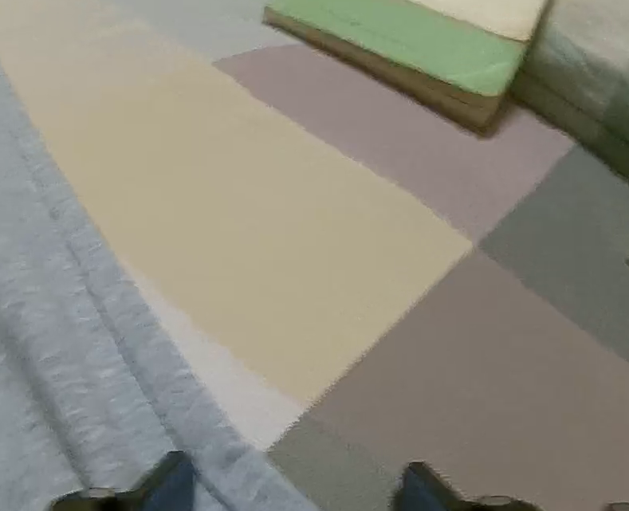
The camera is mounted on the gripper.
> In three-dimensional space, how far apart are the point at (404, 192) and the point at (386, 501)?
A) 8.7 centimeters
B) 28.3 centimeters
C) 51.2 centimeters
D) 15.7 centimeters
D
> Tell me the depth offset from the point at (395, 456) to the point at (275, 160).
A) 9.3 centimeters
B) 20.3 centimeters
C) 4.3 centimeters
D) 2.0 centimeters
A
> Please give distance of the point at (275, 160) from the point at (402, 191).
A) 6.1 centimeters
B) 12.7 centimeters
A
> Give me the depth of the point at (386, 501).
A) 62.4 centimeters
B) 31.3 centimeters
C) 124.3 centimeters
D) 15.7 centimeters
D
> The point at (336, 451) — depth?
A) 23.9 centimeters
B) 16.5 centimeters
B
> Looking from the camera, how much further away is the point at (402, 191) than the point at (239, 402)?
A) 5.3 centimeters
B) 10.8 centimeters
B
